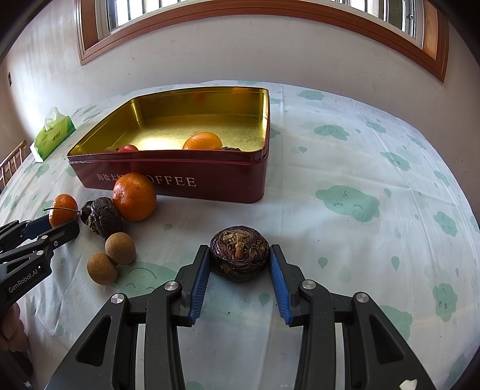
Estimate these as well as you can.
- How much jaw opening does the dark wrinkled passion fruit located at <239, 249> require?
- 35 mm
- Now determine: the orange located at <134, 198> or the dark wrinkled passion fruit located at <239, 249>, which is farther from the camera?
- the orange
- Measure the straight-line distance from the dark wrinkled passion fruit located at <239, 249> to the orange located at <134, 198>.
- 90 mm
